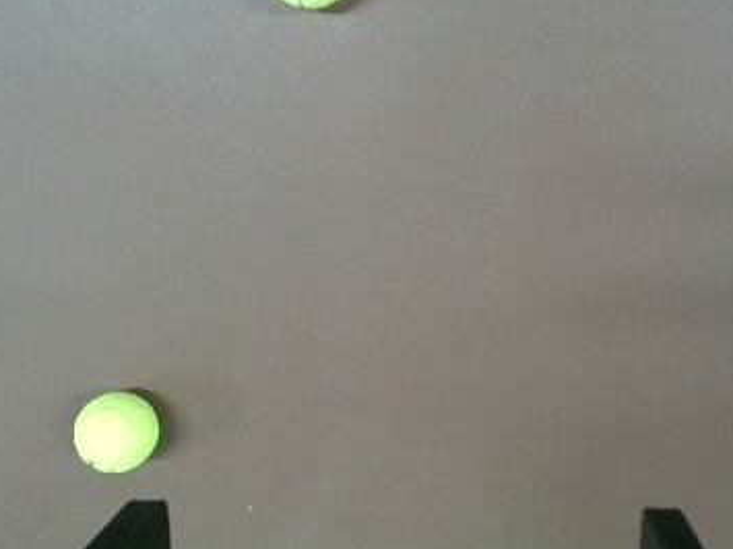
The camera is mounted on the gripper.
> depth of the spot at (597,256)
648 millimeters
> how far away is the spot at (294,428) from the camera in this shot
726 millimeters
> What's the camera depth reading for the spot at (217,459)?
744 millimeters
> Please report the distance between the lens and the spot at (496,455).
708 millimeters
